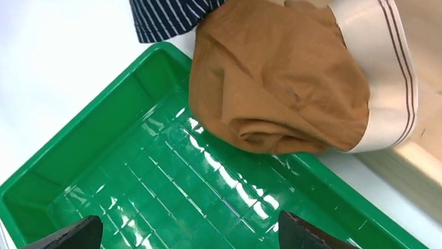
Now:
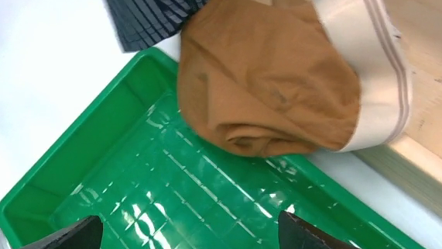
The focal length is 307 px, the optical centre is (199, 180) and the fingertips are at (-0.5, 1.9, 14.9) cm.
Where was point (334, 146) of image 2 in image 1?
[344, 147]
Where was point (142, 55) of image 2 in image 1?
[156, 48]
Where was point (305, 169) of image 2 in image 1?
[314, 168]
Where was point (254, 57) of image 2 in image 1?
[269, 56]
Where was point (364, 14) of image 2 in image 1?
[381, 20]
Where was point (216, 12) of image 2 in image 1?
[234, 11]
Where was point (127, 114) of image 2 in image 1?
[134, 107]
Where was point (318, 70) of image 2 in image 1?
[332, 72]
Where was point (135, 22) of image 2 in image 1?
[154, 14]
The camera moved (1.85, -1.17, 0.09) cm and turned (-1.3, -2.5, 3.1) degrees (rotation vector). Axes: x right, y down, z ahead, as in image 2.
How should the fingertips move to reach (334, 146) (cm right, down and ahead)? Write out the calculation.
Same point in image 1: (344, 147)
Lens distortion: small
With the camera's turn undone = (344, 147) rotated by (1.3, 2.5, -3.1) degrees = (359, 131)
Shift in x = 359 - 334 = 25 px
Pixels from centre = 359 - 199 = 160 px
Depth = (focal length * move right - pixels from centre * move ahead) / shift = (307 * 1.85 - 160 * 0.09) / 25 = (567.95 - 14.4) / 25 = 553.55 / 25 = 22.1 cm
Right of the camera = (x - centre x) * depth / focal length = (334 - 199) * 22.1 / 307 = 9.7 cm
Down from the camera = (y - centre y) * depth / focal length = (146 - 180) * 22.1 / 307 = -2.4 cm
From the fingertips = (right, down, depth) - fingertips = (9.7, -2.4, 22.1) - (-0.5, 1.9, 14.9) = (10.2, -4.3, 7.2) cm
Would the fingertips close on that exact spot? no
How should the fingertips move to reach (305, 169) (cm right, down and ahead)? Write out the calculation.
Same point in image 1: (314, 168)
Lens distortion: small
With the camera's turn undone = (314, 168) rotated by (1.3, 2.5, -3.1) degrees = (329, 154)
Shift in x = 329 - 305 = 24 px
Pixels from centre = 329 - 199 = 130 px
Depth = (focal length * move right - pixels from centre * move ahead) / shift = (307 * 1.85 - 130 * 0.09) / 24 = (567.95 - 11.7) / 24 = 556.25 / 24 = 23.2 cm
Right of the camera = (x - centre x) * depth / focal length = (305 - 199) * 23.2 / 307 = 8.0 cm
Down from the camera = (y - centre y) * depth / focal length = (169 - 180) * 23.2 / 307 = -0.8 cm
From the fingertips = (right, down, depth) - fingertips = (8.0, -0.8, 23.2) - (-0.5, 1.9, 14.9) = (8.5, -2.7, 8.3) cm
Would the fingertips close on that exact spot? no
